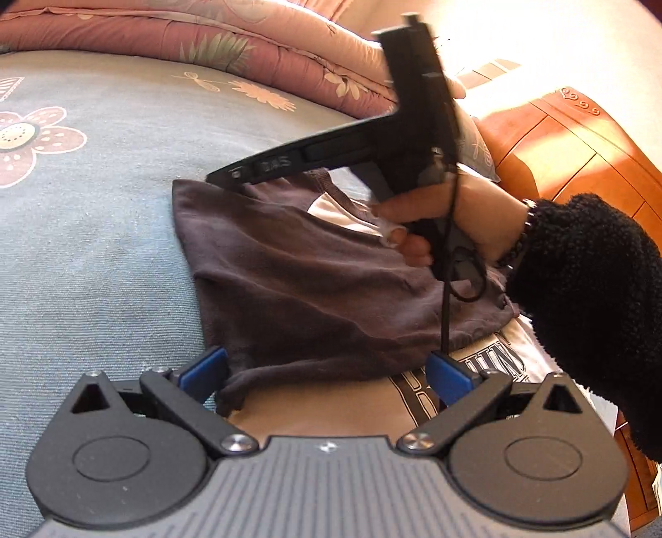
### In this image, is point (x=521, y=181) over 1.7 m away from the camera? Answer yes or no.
no

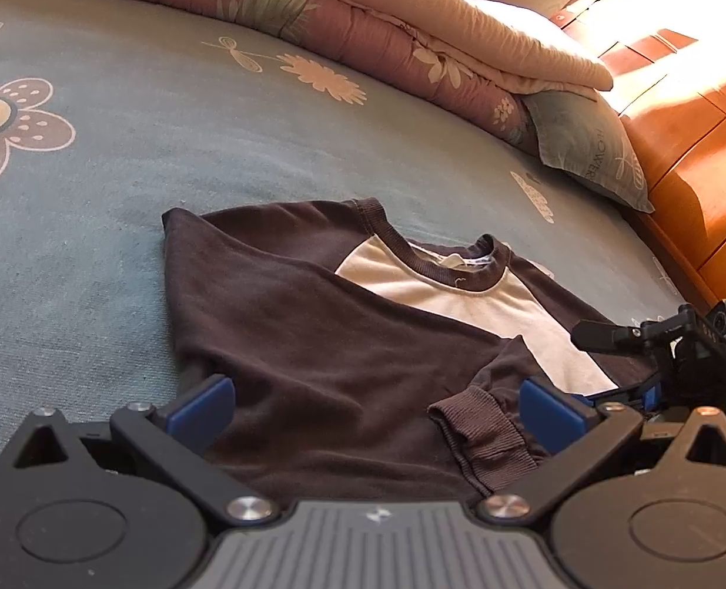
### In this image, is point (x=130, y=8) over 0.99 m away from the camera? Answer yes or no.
no

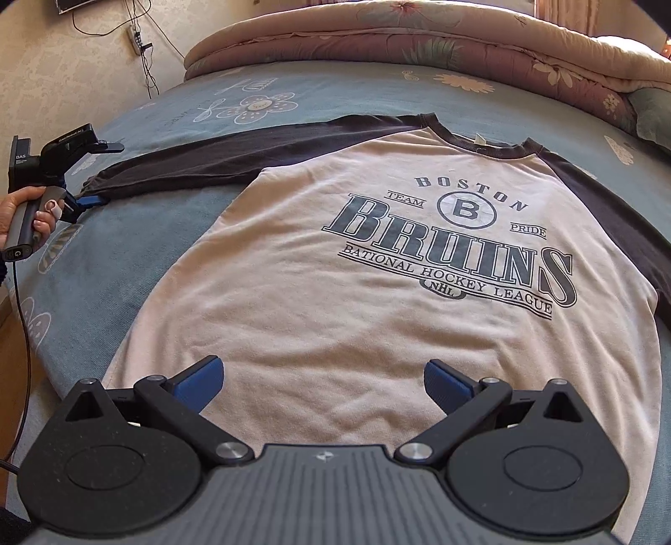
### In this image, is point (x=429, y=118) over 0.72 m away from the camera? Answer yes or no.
no

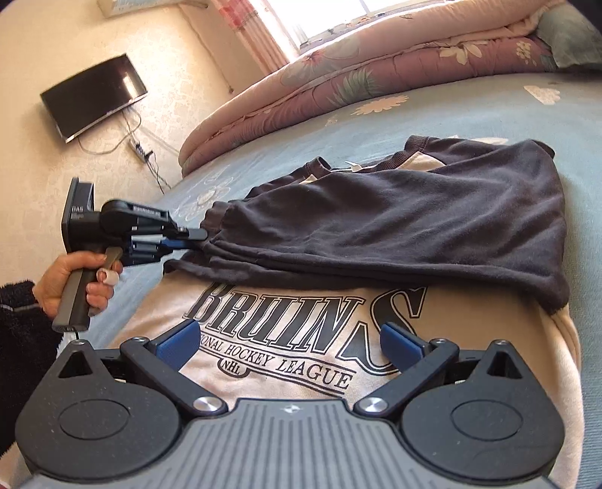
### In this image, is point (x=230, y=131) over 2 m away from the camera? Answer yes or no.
no

